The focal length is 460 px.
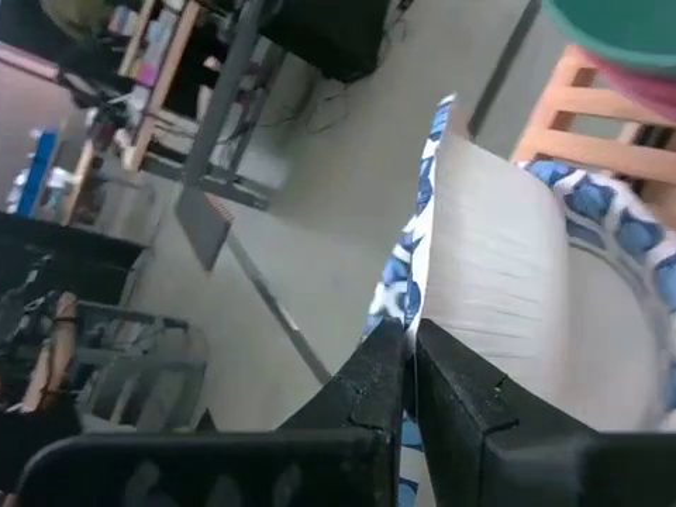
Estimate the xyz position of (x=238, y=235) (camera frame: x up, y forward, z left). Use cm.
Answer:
(12.3, 325.0, 68.9)

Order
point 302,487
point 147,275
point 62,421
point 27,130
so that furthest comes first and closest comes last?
point 147,275, point 27,130, point 62,421, point 302,487

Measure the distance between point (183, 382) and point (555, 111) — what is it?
133.78 inches

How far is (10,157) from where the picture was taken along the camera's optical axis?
387.0cm

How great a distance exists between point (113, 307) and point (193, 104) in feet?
5.584

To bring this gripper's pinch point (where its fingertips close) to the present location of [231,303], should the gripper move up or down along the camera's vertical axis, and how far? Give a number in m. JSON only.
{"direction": "down", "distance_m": 0.311}

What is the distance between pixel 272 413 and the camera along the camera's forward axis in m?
2.359

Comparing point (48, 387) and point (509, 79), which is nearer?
point (509, 79)

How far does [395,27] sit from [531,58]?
978 millimetres

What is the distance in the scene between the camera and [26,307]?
311.3 cm

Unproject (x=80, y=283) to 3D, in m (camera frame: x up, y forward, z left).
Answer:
(-0.287, 4.442, 2.422)

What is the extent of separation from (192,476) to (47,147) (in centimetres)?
473.7

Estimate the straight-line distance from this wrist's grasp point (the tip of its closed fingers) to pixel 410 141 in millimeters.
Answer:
2000

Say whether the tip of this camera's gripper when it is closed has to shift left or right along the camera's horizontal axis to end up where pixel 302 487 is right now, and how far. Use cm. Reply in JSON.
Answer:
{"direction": "left", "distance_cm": 2.0}

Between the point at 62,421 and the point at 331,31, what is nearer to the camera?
the point at 331,31

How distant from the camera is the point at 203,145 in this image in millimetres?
2640

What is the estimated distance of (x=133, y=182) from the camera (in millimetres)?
5059

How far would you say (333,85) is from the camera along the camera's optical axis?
106.63 inches

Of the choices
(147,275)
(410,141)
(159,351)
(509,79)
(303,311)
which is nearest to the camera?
(509,79)

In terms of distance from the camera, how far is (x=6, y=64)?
363.5cm

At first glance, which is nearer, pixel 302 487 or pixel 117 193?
pixel 302 487

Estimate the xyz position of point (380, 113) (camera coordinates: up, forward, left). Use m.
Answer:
(0.693, 2.254, -0.216)

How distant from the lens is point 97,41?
2682 mm

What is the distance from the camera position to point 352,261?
83.89 inches

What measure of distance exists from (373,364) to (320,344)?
7.003ft

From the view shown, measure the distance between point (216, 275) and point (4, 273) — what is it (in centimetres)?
184.1

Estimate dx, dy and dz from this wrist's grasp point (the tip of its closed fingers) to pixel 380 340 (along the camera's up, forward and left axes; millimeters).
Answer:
(3, -18, 8)
